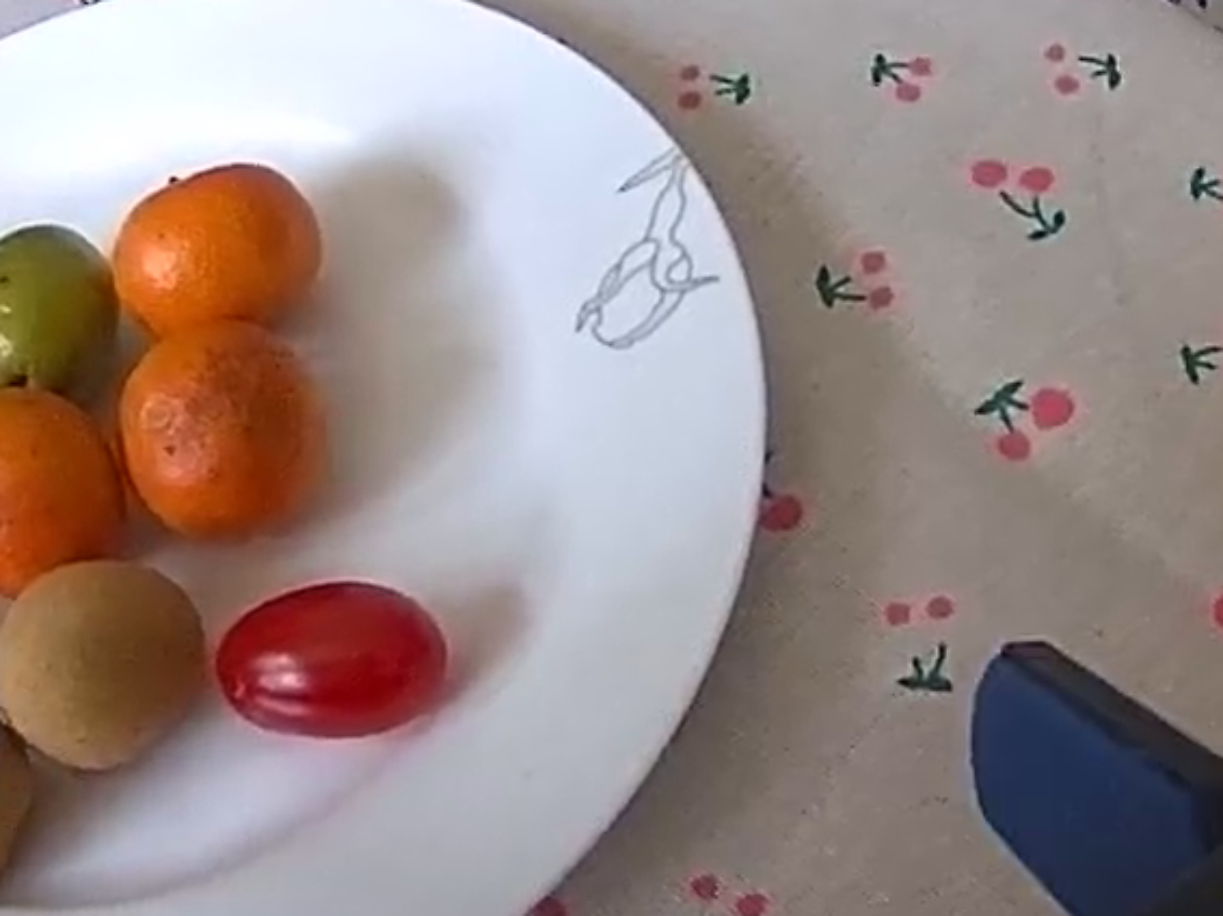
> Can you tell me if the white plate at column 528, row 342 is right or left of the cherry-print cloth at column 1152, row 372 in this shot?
Left.
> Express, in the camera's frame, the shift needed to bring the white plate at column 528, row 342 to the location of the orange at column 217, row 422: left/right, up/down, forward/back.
Left 0.043 m, down 0.010 m and back 0.024 m.
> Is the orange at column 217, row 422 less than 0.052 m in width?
Yes.
